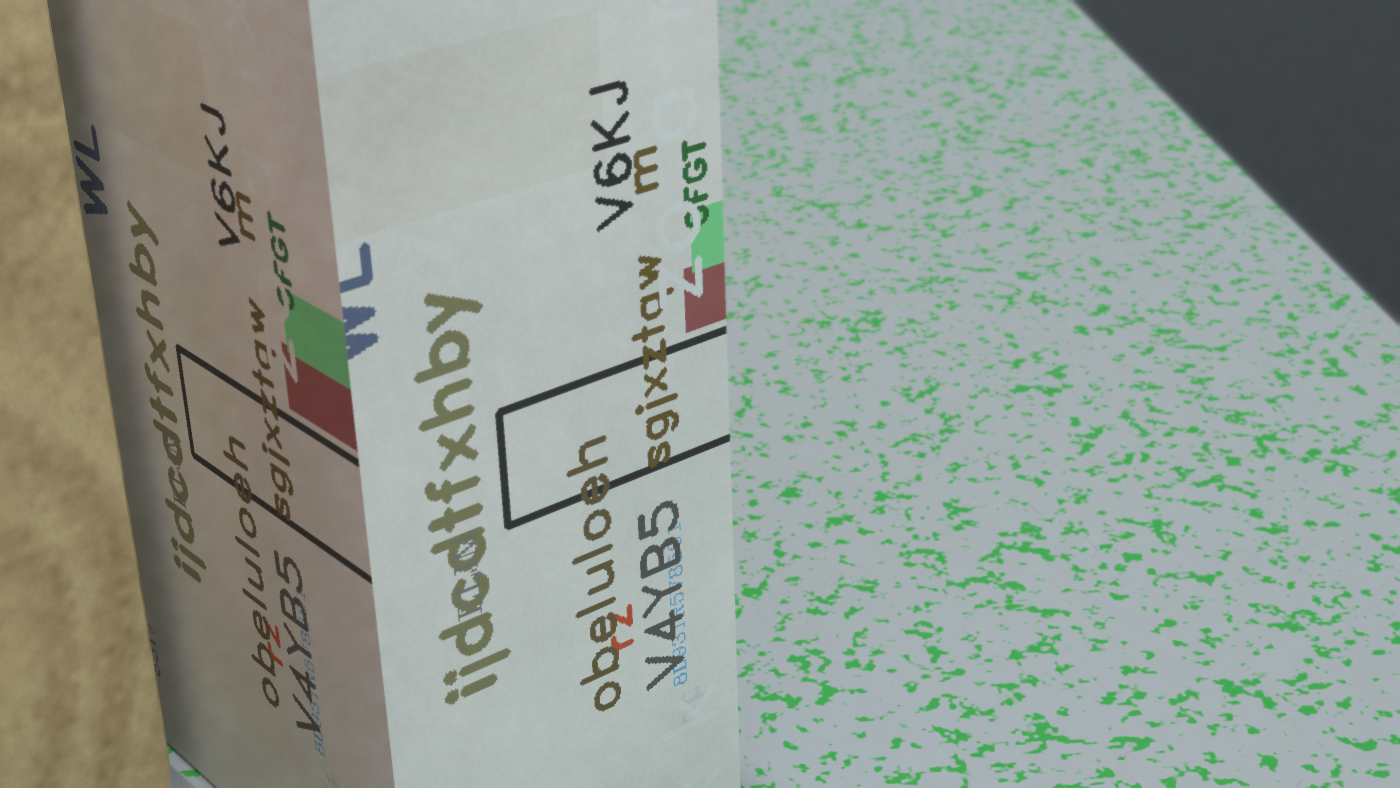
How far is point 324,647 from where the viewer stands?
0.343m

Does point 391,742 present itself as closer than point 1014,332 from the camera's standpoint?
Yes

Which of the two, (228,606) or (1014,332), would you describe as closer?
(228,606)

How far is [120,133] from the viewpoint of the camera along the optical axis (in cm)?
34.5

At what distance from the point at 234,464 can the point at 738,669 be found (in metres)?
0.120

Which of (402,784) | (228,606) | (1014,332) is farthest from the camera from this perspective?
(1014,332)

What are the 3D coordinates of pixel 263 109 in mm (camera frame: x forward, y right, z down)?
(305, -59, -38)

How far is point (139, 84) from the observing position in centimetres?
33.4

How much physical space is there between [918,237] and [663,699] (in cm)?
27.9

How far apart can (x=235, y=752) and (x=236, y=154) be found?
0.389 ft

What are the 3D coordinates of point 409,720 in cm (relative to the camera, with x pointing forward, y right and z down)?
(33.5, -4.3, 4.8)

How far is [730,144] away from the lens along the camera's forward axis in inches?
27.51

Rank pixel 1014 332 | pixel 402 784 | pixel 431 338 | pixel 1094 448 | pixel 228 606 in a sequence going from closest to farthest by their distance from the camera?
pixel 431 338
pixel 402 784
pixel 228 606
pixel 1094 448
pixel 1014 332

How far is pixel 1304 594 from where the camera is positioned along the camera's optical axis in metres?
0.446

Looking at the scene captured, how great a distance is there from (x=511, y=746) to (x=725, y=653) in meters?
0.043

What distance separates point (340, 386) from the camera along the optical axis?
31.2cm

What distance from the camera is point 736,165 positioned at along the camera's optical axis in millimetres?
681

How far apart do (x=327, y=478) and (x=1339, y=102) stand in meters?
2.823

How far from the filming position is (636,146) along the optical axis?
328 millimetres

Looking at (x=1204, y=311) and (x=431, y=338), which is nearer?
(x=431, y=338)

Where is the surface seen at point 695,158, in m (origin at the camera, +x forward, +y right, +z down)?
(0.336, -0.001, -0.035)

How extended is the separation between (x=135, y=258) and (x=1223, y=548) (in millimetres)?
230

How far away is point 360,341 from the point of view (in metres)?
0.308
